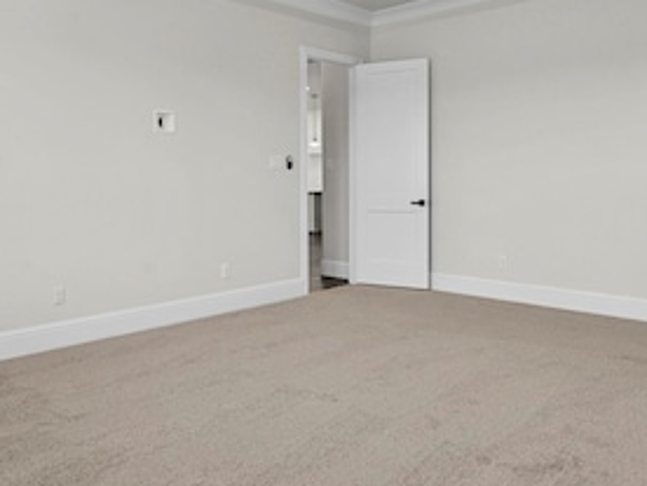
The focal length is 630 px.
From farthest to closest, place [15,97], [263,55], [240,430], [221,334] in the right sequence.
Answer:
[263,55], [221,334], [15,97], [240,430]

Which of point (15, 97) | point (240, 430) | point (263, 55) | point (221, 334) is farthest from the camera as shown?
point (263, 55)

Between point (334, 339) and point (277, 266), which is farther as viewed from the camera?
point (277, 266)

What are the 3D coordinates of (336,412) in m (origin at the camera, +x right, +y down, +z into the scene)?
(0.05, 0.80, 3.17)

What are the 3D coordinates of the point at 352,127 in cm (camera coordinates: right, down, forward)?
(29, -123, 652)

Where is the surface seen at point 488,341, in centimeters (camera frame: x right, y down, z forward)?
(111, 64, 445)

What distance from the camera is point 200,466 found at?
103 inches

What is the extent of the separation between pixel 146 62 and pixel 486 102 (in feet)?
10.2

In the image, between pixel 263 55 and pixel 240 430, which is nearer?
pixel 240 430

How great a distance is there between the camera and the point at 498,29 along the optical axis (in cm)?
565

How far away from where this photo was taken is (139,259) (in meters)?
4.66

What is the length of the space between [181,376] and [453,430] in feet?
5.14

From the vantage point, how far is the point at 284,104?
5.66 m

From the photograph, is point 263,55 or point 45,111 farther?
point 263,55

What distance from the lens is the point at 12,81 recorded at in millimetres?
3808

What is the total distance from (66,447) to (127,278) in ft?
6.44

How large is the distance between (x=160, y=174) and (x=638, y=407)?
11.2ft

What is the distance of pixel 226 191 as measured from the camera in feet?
17.3

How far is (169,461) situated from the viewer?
2.65 meters

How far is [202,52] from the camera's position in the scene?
4.93 metres

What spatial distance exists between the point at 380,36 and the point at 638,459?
16.1 feet

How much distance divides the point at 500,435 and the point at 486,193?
10.8 feet

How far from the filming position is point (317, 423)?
3035mm
